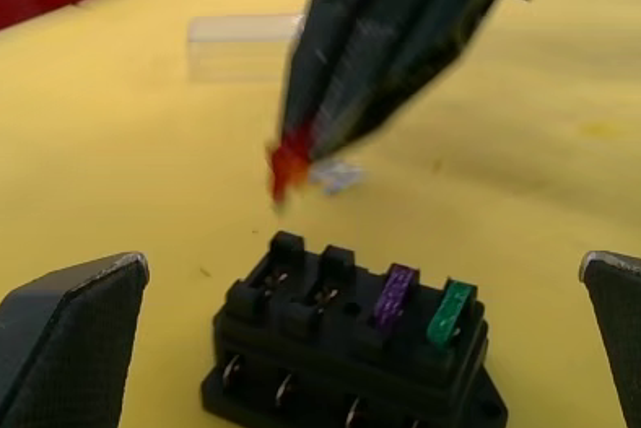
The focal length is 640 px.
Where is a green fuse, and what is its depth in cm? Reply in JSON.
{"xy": [448, 316], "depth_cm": 14.5}
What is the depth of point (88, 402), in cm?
7.7
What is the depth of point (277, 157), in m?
0.140
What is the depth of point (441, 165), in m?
0.269
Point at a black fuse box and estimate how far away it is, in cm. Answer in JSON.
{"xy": [355, 363], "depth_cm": 14.8}
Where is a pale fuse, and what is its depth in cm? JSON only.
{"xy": [342, 174], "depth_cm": 26.3}
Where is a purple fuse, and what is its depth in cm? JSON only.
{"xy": [391, 296], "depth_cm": 15.2}
